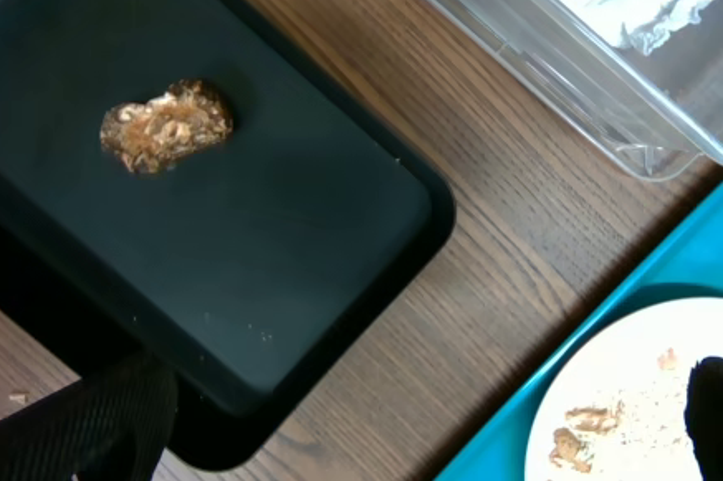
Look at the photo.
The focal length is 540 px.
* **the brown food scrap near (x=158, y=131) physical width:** 3.2cm
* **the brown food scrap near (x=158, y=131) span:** 6.5cm
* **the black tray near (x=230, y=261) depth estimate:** 29.6cm
